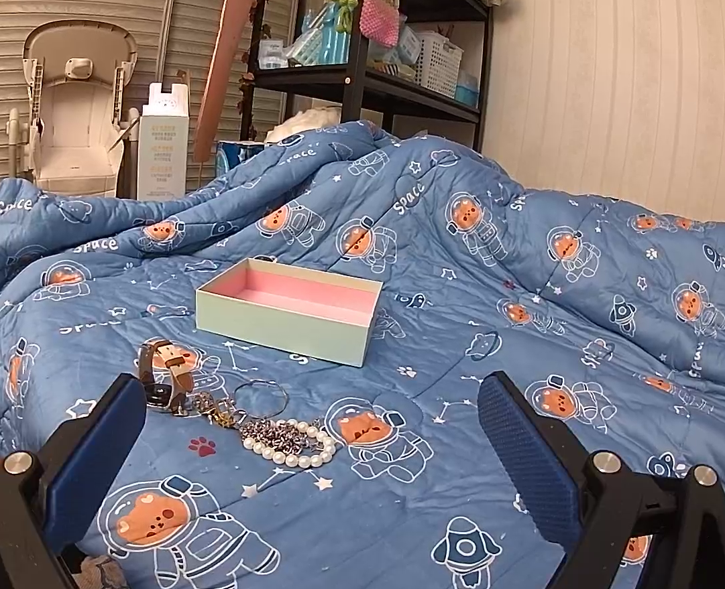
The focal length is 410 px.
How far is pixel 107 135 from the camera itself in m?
1.296

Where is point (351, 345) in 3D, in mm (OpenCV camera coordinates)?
(-11, 53, 432)

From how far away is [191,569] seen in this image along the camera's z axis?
0.182 metres

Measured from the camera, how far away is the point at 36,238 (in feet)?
1.497

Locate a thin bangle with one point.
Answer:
(261, 398)

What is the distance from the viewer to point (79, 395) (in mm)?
285

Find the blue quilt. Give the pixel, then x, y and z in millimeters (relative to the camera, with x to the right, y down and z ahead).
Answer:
(545, 293), at (311, 3, 653)

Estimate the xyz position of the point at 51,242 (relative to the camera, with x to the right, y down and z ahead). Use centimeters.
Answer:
(-45.6, -6.7, 48.1)

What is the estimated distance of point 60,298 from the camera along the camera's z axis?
0.407 metres

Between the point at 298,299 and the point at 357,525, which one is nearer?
the point at 357,525

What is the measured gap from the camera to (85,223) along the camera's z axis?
523mm

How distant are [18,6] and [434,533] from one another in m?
1.951

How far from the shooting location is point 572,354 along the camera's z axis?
487 mm

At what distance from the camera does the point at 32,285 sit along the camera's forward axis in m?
0.421

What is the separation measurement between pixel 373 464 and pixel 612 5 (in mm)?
1656

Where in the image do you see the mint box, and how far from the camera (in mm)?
[287, 323], 434 mm

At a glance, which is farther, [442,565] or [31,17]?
[31,17]

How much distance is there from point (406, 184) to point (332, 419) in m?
0.466

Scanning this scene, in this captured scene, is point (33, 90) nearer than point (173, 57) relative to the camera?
Yes

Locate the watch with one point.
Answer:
[166, 366]

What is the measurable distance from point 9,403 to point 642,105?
69.26 inches

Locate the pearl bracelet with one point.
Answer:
(294, 443)
